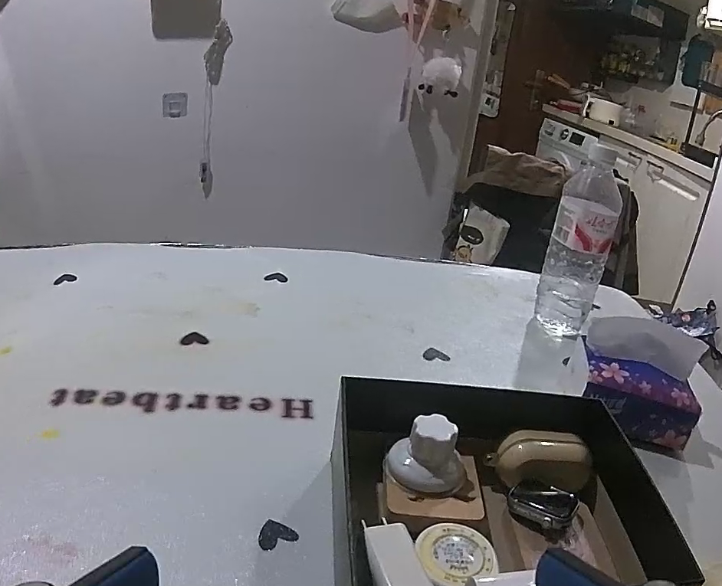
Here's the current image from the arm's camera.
In this photo, of the surface at column 13, row 535 and the surface at column 457, row 318, the more distant one is the surface at column 457, row 318.
From the surface at column 562, row 60 to the surface at column 457, row 318 it is 3.11 m.
The surface at column 579, row 81 lies at roughly 3.18 m from the camera.
The distance from the camera to the surface at column 182, row 31 comes out to 1.09 m.
Measured from the camera, the closer of the surface at column 618, row 96 and the surface at column 96, row 203 is the surface at column 96, row 203.
